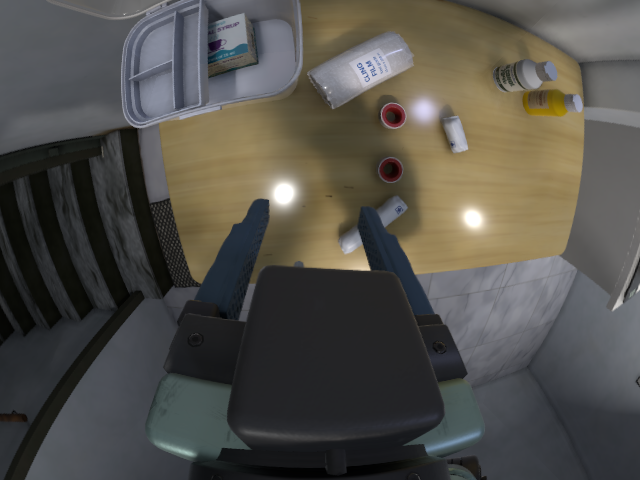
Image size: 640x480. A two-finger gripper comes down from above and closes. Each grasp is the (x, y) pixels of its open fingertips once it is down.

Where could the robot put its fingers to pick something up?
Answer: [[526, 53], [539, 93]]

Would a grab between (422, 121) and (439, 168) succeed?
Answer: No

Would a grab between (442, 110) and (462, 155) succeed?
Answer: Yes

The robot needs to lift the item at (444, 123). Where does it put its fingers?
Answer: [[437, 115], [463, 152]]

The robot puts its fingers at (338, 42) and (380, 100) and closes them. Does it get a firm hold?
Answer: Yes

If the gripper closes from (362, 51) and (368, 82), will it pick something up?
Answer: No

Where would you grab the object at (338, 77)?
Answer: [[343, 46], [378, 94]]

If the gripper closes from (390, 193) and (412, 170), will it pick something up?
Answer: No

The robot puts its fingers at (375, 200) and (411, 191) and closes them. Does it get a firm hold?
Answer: No

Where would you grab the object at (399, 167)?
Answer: [[379, 186], [395, 150]]

